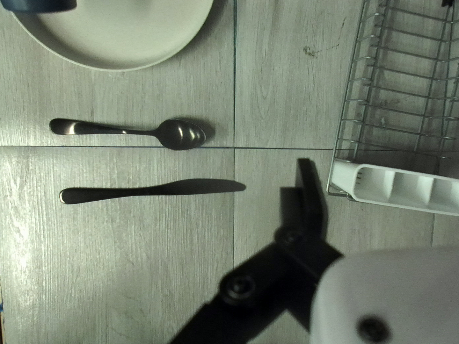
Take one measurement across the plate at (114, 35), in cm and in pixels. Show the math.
Real span ≈ 18.7 cm
Opposite edges: (31, 35), (194, 35)
Span in pixels = 194 - 31 = 163 px
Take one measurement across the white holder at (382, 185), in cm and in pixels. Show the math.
Real span ≈ 4.6 cm
Opposite edges: (399, 207), (405, 170)
Span in pixels = sqrt((405 - 399)^2 + (207 - 170)^2) = 37 px
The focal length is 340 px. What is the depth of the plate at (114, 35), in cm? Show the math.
Depth = focal length * real span / span in pixels = 340 * 18.7 / 163 = 39.0 cm
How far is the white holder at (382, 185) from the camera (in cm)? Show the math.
Depth = focal length * real span / span in pixels = 340 * 4.6 / 37 = 42.3 cm
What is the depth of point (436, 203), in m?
0.424
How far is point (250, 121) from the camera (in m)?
0.468
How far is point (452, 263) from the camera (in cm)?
7.8
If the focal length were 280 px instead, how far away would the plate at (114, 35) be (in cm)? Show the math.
Depth = focal length * real span / span in pixels = 280 * 18.7 / 163 = 32.1 cm
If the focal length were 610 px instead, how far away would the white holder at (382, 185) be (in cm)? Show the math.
Depth = focal length * real span / span in pixels = 610 * 4.6 / 37 = 75.8 cm
